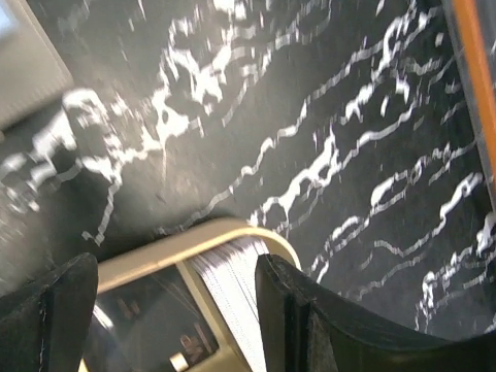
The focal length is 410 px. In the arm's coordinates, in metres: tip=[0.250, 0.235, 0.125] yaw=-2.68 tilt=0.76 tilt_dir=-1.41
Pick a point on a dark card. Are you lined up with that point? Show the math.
Dark card: pixel (163, 334)
Where the gripper would land if lowered straight down: (131, 212)
Error right in the picture ≈ 0.019 m
Error up in the picture ≈ -0.085 m
Picture right, in the arm's axes = (cos(yaw), sin(yaw)) = (cos(-2.68), sin(-2.68)) = (-0.895, -0.445)
Picture up, in the arm's axes = (-sin(yaw), cos(yaw)) = (0.445, -0.895)
Move = error right * picture right + error up * picture up = 0.019 * (-0.895, -0.445) + (-0.085) * (0.445, -0.895) = (-0.055, 0.068) m
Goal = tip + move = (0.250, 0.235) + (-0.055, 0.068) = (0.195, 0.303) m
Distance to move = sqrt((-0.055)^2 + 0.068^2) = 0.087 m
Lined up (within 0.02 m)? 0.087 >= 0.02, so no
